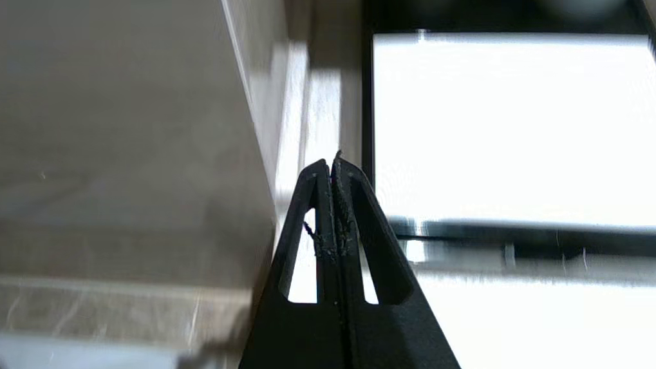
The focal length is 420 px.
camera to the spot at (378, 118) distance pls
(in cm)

29 cm.

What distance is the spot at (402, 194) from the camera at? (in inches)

10 in.

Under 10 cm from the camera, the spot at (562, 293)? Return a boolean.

False

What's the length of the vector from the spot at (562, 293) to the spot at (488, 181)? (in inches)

4 in.

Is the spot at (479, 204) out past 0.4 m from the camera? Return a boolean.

False

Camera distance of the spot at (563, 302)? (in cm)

30 cm.

